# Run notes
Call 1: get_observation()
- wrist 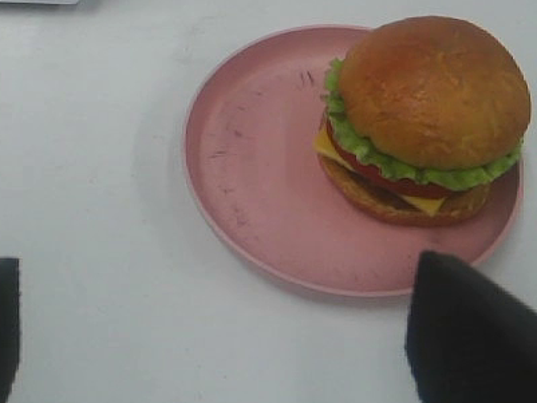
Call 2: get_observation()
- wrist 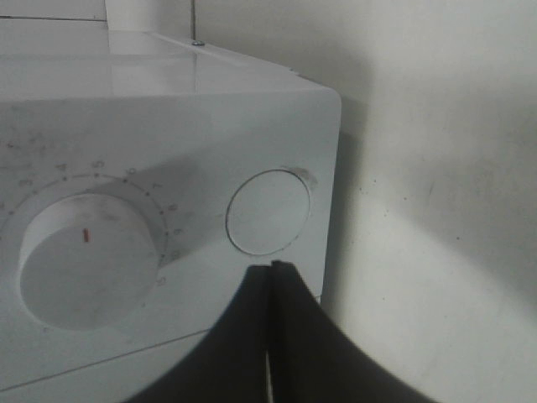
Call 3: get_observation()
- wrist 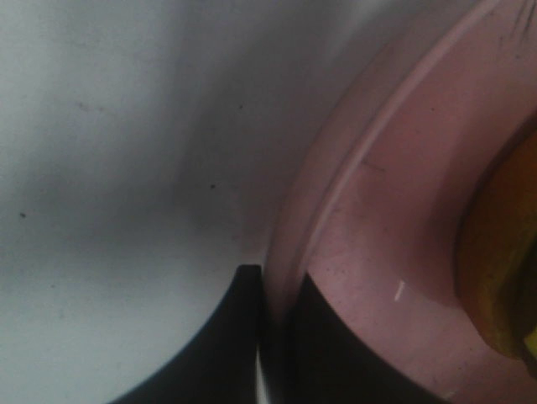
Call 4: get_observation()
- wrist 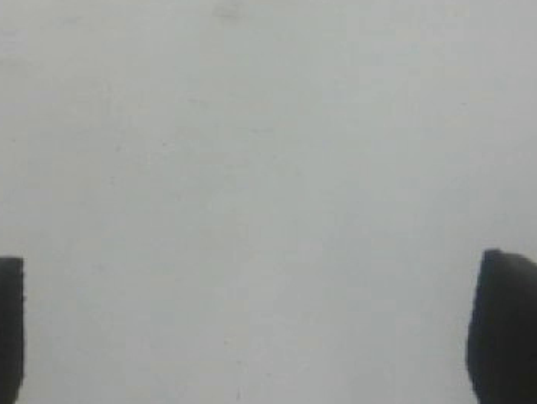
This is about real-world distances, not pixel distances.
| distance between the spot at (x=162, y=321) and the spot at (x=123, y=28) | 20.4 cm. |
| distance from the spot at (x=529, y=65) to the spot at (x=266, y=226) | 20.0 cm. |
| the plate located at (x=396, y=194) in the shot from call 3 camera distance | 13.2 cm. |
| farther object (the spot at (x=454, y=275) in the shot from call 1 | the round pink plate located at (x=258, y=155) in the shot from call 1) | The round pink plate located at (x=258, y=155) in the shot from call 1. |
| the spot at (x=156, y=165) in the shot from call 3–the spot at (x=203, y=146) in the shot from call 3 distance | 1.5 cm. |
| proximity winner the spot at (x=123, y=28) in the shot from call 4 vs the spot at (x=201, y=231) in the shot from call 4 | The spot at (x=201, y=231) in the shot from call 4. |
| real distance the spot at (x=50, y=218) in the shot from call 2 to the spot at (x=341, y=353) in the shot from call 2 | 9.0 cm. |
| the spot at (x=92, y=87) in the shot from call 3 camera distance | 11.3 cm. |
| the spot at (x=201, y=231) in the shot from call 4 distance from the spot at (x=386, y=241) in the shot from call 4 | 9.5 cm. |
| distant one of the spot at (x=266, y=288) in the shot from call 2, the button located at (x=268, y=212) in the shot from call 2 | The button located at (x=268, y=212) in the shot from call 2. |
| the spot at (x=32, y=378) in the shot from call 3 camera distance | 13.5 cm. |
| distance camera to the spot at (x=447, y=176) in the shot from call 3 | 13.6 cm. |
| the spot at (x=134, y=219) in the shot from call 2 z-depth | 12.7 cm. |
